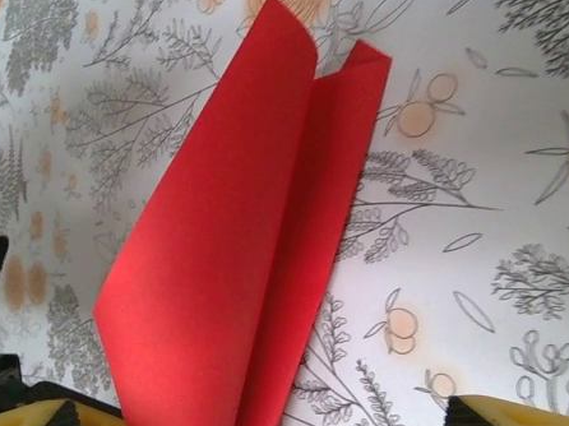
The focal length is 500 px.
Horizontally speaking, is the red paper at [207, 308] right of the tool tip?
No.
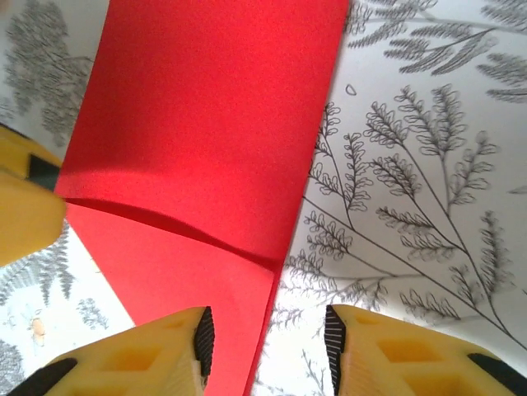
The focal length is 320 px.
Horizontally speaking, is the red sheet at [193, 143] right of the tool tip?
No.
